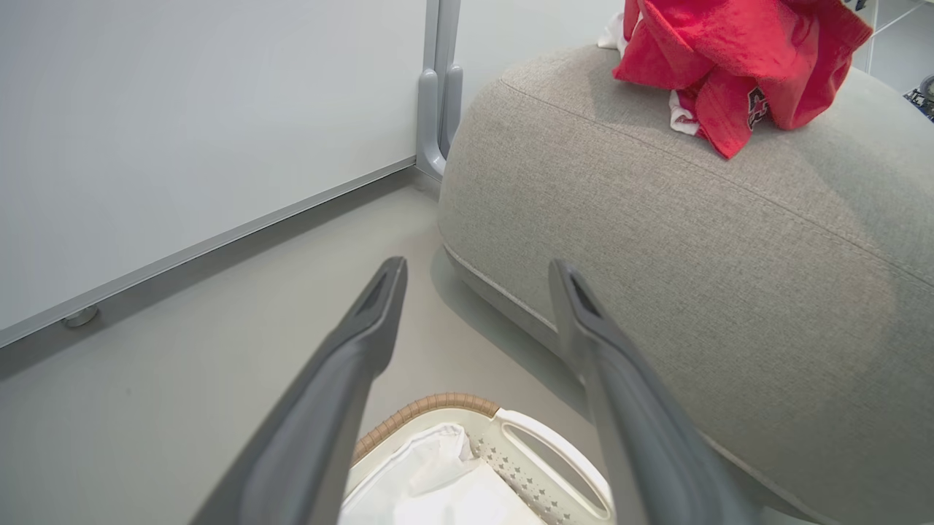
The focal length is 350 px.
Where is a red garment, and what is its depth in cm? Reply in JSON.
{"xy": [750, 55], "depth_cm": 23.1}
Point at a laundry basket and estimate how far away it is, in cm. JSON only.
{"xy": [491, 424], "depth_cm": 28.9}
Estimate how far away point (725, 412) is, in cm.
30.1
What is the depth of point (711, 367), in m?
0.293
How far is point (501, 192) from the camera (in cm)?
36.3
